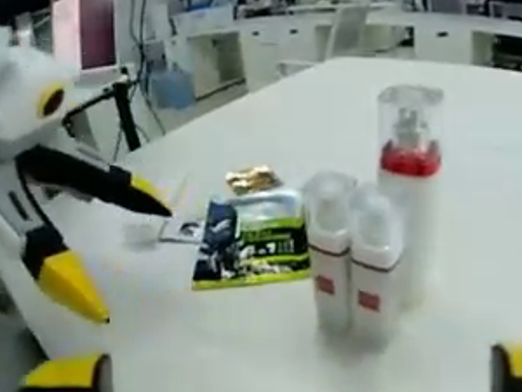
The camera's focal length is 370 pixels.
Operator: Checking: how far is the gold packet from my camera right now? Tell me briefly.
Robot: 0.492 meters or so.
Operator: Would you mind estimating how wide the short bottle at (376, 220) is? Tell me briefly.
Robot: Around 0.029 meters, I'd say.
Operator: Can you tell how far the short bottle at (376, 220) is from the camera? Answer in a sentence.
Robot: The camera is 0.201 meters from the short bottle at (376, 220).
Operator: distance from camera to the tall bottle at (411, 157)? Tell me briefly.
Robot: 0.219 meters from the camera.
